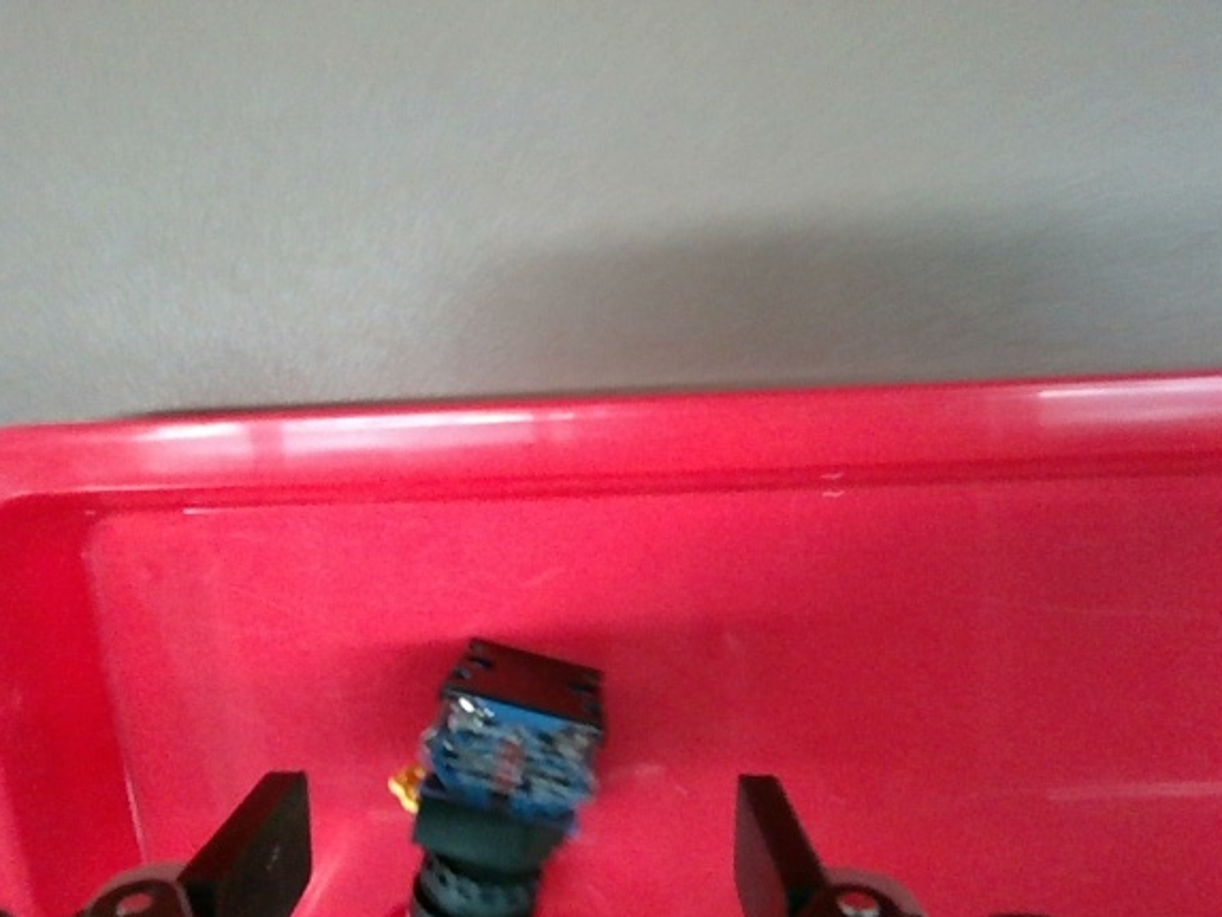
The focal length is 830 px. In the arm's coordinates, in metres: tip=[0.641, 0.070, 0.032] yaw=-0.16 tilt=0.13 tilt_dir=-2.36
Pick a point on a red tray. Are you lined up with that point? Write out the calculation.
Red tray: at (947, 608)
Where the gripper would land: (526, 814)
Offset right in the picture ≈ 0.092 m
Offset up in the picture ≈ 0.037 m
Picture right, in the arm's axes = (cos(yaw), sin(yaw)) = (cos(-0.16), sin(-0.16)) = (0.987, -0.159)
Picture up, in the arm's axes = (-sin(yaw), cos(yaw)) = (0.159, 0.987)
Move = offset right · picture right + offset up · picture up = 0.092 · (0.987, -0.159) + 0.037 · (0.159, 0.987) = (0.097, 0.022) m
New position = tip + move = (0.641, 0.070) + (0.097, 0.022) = (0.738, 0.092) m
Length of the move = √(0.097² + 0.022²) = 0.099 m
Lined up (within 0.02 m)? 0.099 ≥ 0.02, so no
